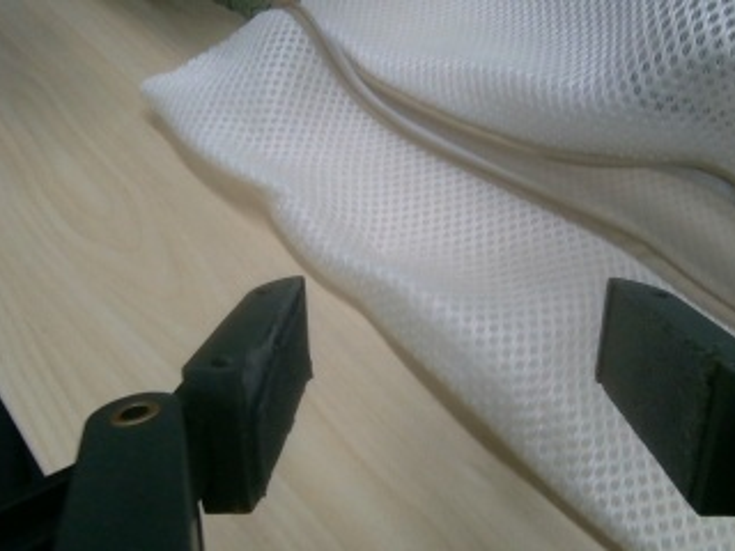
In terms of depth, which comes first from the camera: the zipper at 591,159 or the spot at 527,513?
1: the spot at 527,513
2: the zipper at 591,159
Answer:
1
How far back from the lens is the spot at 40,444?
1: 23.8 inches
2: 6.5 inches
3: 15.5 inches
4: 10.1 inches
Answer:
2
does the spot at 318,490 exceed 4 inches in distance from the camera
1: Yes
2: No
Answer:
1
What is the distance between the camera and the spot at 350,492?
1: 5.8 inches
2: 12.0 inches
Answer:
1
how far away is the spot at 67,272 from the camera in this shot
1: 12.6 inches
2: 3.0 inches
3: 4.8 inches
4: 7.8 inches
Answer:
4
Give the depth of the spot at 19,76 relative to the camera.
1: 5.2 inches
2: 2.7 inches
3: 10.1 inches
4: 19.7 inches
Answer:
3
Could you estimate how far the spot at 347,145 is from the camera?
1: 8.1 inches
2: 14.4 inches
3: 4.6 inches
Answer:
1
